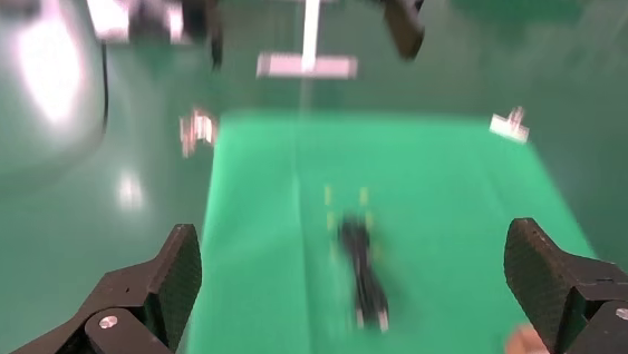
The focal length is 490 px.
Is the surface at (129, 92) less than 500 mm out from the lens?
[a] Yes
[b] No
[b] No

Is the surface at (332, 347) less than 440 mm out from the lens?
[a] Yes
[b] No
[b] No

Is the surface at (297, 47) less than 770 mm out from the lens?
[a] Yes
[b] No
[b] No

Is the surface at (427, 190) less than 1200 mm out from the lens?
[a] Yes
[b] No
[a] Yes

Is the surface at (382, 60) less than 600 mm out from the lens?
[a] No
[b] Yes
[a] No

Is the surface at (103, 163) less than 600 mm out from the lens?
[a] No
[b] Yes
[a] No

